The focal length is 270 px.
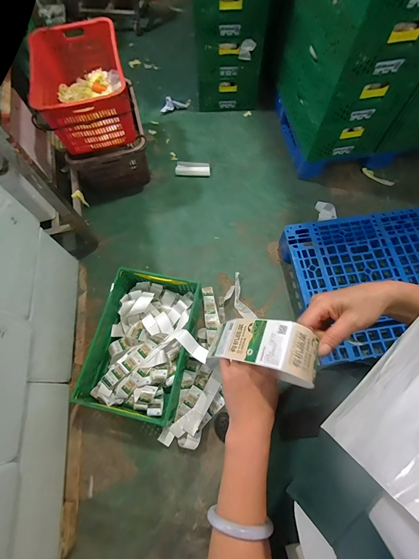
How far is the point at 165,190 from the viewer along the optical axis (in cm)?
165.6

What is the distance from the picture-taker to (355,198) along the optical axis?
61.03 inches

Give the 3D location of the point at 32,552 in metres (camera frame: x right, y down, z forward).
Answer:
(-0.538, 0.830, 0.814)

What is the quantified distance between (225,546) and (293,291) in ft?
3.901

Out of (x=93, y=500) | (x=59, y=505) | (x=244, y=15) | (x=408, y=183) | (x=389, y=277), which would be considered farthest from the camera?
(x=408, y=183)

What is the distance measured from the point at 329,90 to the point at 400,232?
73.3cm

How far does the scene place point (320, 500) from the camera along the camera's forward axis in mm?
202

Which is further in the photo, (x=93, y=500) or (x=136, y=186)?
(x=136, y=186)

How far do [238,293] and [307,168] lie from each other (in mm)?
809

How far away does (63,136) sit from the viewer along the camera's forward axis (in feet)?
4.194

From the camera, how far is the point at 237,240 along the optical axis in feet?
4.846

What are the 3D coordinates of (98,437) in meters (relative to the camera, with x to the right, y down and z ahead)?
(-0.476, 0.679, 1.153)

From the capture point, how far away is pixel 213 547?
28.5 centimetres

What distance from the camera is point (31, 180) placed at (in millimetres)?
1011

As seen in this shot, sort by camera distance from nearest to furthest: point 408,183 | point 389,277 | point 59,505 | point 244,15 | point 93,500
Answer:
point 59,505, point 93,500, point 389,277, point 244,15, point 408,183

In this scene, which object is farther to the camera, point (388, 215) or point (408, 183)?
point (408, 183)

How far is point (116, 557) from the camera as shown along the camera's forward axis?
1064mm

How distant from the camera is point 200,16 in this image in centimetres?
144.7

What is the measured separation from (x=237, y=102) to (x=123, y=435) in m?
2.112

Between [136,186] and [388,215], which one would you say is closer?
[388,215]

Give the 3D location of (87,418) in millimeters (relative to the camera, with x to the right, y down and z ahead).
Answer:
(-530, 603, 1165)

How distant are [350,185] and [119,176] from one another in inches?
53.65

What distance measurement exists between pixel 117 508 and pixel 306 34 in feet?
7.630
